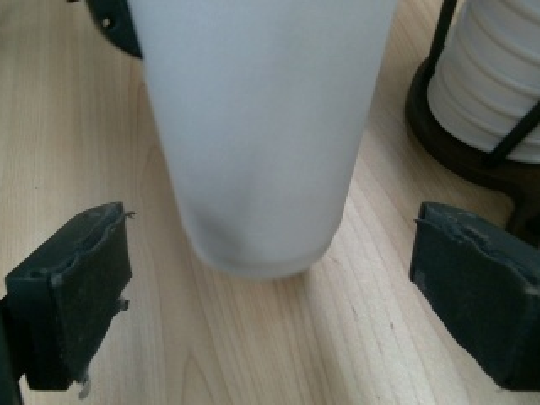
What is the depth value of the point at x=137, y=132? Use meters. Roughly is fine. About 0.23 m
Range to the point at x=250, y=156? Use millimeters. About 102 mm
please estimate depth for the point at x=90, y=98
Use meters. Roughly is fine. About 0.25 m
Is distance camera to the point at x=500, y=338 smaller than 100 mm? Yes
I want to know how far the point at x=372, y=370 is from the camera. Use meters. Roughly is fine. About 0.16 m
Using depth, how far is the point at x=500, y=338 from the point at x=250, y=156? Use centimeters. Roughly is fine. About 7 cm
